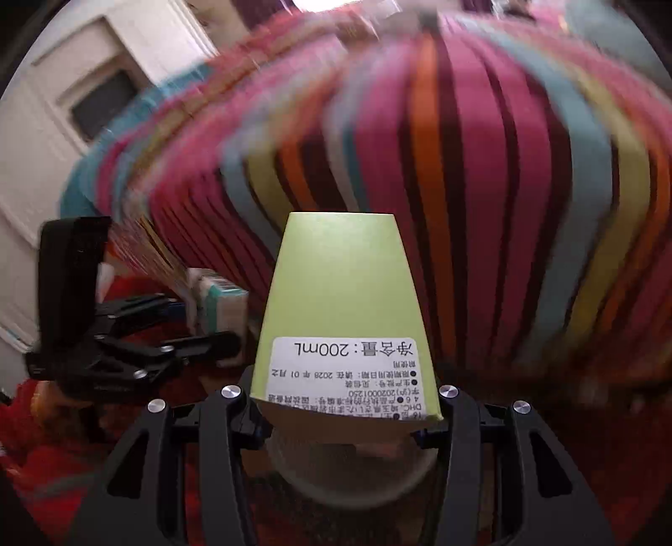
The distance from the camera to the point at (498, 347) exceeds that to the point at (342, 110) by 73 millimetres.
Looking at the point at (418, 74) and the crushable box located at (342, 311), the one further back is the point at (418, 74).
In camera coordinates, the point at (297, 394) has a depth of 65 millimetres.
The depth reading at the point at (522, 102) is 77 millimetres.
